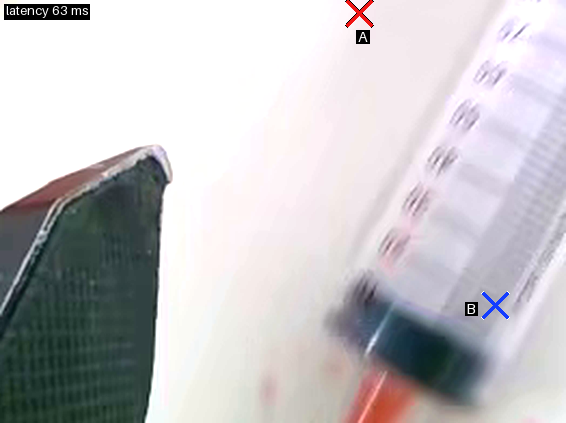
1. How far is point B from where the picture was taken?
~15 centimetres
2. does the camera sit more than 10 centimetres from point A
yes
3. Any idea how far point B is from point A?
~7 centimetres
